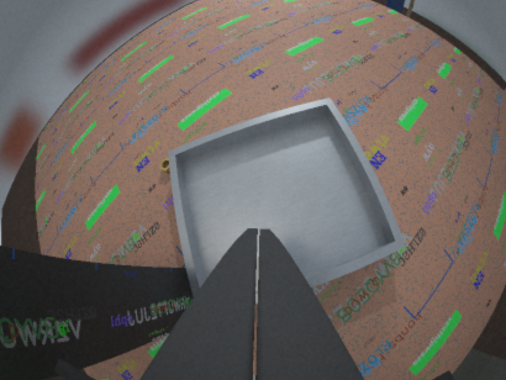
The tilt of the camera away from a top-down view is 23 degrees.
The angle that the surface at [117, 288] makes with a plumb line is 0 degrees.
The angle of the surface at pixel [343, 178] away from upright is 90 degrees.
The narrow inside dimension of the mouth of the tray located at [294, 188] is 15.0 cm.
